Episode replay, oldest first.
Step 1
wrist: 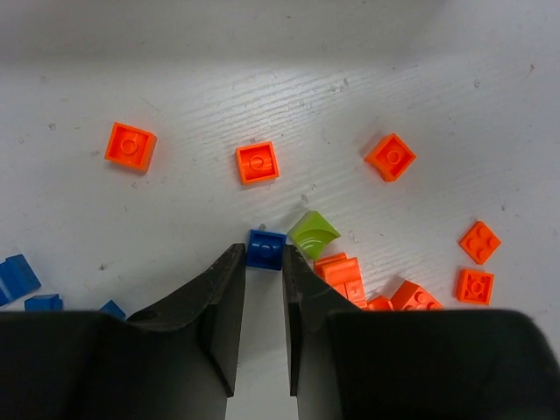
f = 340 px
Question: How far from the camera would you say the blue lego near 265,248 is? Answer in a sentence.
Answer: Looking through the camera, the blue lego near 265,248 is about 14.8 cm away.

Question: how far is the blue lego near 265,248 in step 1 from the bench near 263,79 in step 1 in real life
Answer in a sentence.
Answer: Measured point to point, the bench near 263,79 in step 1 and the blue lego near 265,248 in step 1 are 7.6 cm apart.

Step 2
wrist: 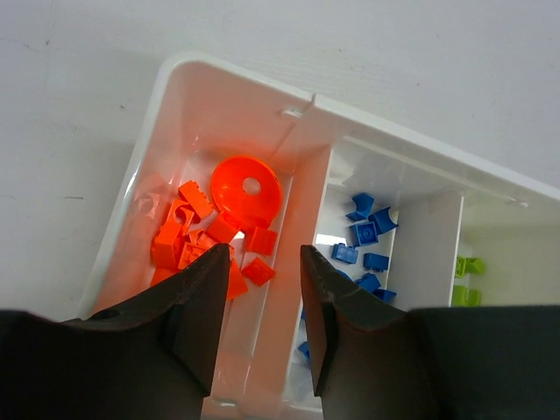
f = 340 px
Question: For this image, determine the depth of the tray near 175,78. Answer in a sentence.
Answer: The photo places the tray near 175,78 at a depth of 14.5 cm.

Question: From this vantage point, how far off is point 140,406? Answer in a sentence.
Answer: From where the picture was taken, point 140,406 is about 6.3 cm away.

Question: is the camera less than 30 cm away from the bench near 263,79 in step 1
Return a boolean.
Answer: true

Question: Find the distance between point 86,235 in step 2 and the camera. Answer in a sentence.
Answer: Along the camera's viewing axis, point 86,235 in step 2 is 20.4 cm out.

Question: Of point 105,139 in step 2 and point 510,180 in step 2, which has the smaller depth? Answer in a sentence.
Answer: In the comparison between point 105,139 in step 2 and point 510,180 in step 2, the closer to the camera is point 510,180 in step 2.

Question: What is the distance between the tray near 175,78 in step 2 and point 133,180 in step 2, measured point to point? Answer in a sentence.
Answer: Going straight from the tray near 175,78 in step 2 to point 133,180 in step 2 covers 4.8 cm.

